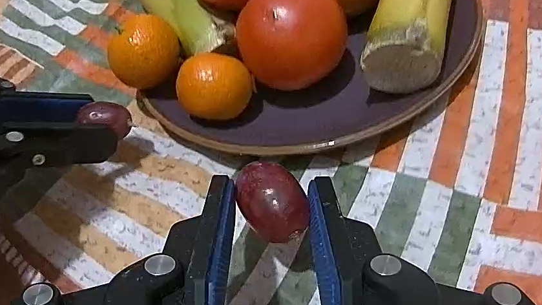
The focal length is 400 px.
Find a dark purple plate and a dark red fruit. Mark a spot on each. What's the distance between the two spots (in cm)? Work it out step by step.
Dark purple plate: pixel (334, 112), depth ≈ 17.5 cm
Dark red fruit: pixel (269, 197), depth ≈ 11.2 cm
Gap across the image ≈ 3.6 cm
Depth gap = 17.5 - 11.2 = 6.3 cm
Straight-line distance = √(gap across the image² + depth gap²) = √(3.6² + 6.3²) = 7.3 cm
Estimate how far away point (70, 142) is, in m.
0.151
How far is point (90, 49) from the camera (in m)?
0.257
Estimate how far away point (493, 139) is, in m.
0.147
